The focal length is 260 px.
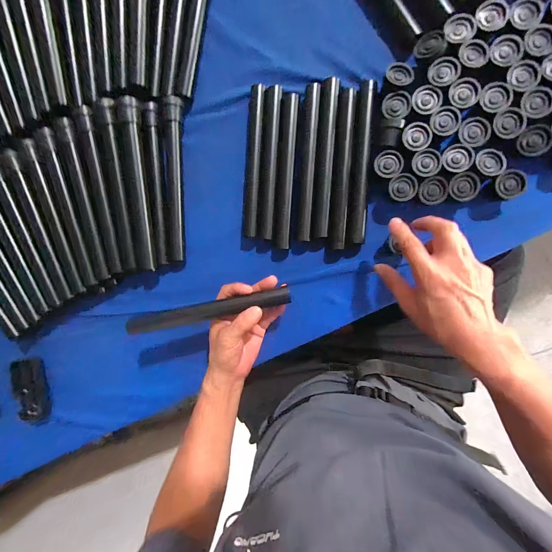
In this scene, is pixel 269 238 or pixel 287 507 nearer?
pixel 287 507

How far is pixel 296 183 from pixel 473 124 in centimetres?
22.9

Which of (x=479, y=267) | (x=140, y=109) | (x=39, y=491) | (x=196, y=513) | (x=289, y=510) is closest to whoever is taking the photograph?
(x=289, y=510)

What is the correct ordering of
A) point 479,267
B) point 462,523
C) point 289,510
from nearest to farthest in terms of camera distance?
point 462,523 < point 289,510 < point 479,267

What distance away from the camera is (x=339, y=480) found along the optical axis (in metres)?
0.23

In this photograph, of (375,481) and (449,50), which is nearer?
(375,481)

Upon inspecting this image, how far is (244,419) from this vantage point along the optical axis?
51.2cm

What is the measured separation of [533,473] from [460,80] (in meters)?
0.47

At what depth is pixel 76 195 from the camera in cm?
39.9

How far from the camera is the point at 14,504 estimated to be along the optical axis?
0.88 metres

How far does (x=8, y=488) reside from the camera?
35.47 inches

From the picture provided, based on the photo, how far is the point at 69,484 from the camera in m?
0.98

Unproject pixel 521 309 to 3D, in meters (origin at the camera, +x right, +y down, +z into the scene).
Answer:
(0.899, 0.123, 0.945)

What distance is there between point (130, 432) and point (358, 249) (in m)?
1.36

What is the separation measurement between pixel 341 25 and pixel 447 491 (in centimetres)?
56.6

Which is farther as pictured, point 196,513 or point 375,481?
point 196,513

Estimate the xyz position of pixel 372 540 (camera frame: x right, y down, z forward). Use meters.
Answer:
(0.068, 0.187, 0.183)

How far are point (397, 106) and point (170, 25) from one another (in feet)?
1.18

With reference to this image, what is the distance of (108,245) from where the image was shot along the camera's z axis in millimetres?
401

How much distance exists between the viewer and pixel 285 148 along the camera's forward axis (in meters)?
0.38

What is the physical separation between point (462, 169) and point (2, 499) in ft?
5.16

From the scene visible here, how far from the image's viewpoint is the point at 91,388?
1.709 feet

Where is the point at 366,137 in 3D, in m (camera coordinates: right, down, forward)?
(0.124, -0.191, 0.356)
